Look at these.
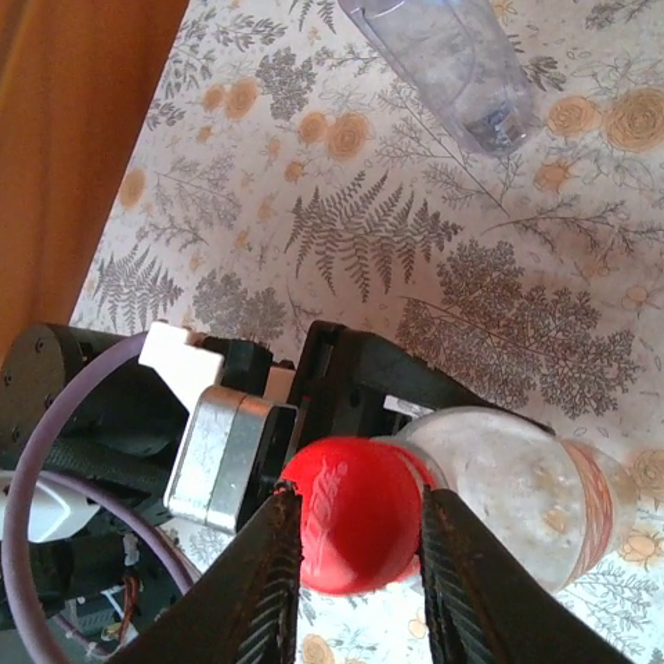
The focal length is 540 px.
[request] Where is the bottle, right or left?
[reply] right
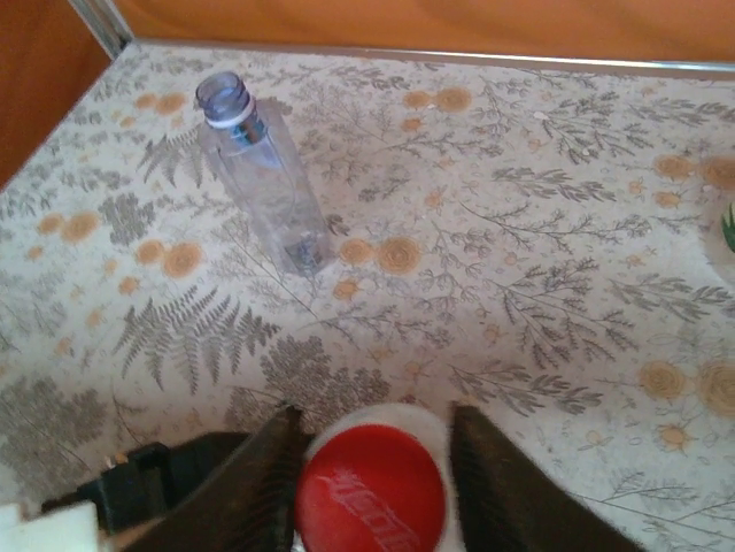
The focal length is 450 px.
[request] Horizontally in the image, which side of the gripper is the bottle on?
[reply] left
